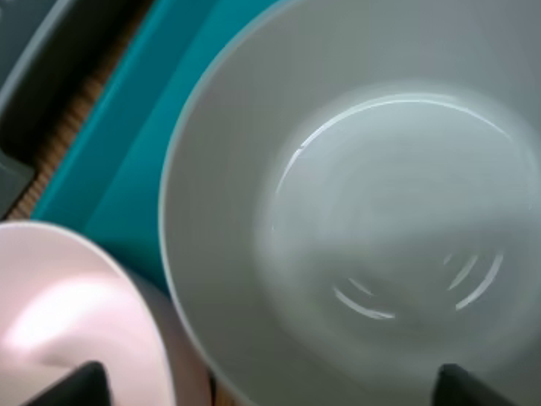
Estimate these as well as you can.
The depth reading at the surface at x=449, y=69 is 0.15m.
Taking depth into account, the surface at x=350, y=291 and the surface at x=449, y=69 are 0.07m apart.
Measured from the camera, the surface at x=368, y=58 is 0.15m away.
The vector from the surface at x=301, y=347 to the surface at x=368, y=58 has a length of 0.09m.
